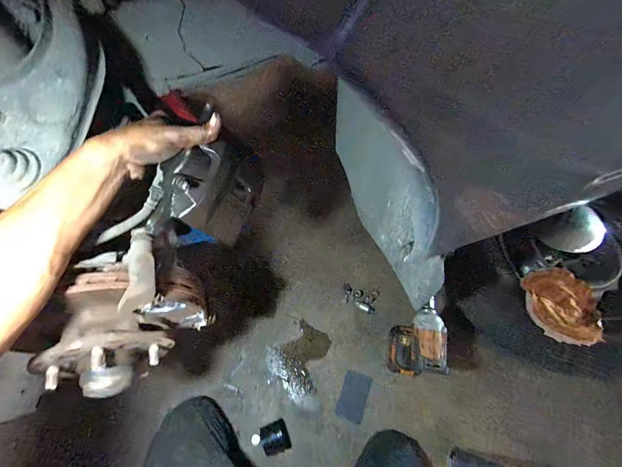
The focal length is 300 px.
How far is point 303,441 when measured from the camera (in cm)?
73.6

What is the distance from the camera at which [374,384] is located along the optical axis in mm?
800

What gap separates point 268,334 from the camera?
33.79 inches

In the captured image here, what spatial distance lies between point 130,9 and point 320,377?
844 mm

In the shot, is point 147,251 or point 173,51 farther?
point 173,51

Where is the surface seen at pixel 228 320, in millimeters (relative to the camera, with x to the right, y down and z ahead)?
(-236, 253, 858)

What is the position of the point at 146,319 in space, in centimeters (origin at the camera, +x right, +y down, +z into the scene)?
(-21.3, 11.2, 38.8)

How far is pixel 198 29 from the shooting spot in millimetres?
449

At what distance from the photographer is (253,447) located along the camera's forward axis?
724 mm

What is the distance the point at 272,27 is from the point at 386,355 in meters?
0.795

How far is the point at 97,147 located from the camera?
31.3 cm

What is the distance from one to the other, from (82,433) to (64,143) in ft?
2.251

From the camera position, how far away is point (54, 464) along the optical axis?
624 mm

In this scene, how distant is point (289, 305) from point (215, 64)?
25.44 inches

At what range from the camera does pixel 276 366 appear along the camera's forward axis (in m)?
0.821

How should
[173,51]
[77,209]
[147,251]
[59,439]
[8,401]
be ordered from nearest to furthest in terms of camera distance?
[77,209] → [147,251] → [173,51] → [59,439] → [8,401]

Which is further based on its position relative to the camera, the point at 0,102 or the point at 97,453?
the point at 97,453

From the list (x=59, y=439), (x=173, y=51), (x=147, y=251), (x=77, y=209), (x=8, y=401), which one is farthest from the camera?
(x=8, y=401)

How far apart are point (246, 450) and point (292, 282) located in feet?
1.435

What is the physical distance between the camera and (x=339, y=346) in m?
0.847

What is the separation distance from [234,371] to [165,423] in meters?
0.199

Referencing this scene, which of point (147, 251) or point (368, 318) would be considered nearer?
point (147, 251)

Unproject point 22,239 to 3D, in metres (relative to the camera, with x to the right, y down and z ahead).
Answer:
(-0.260, 0.006, 0.270)
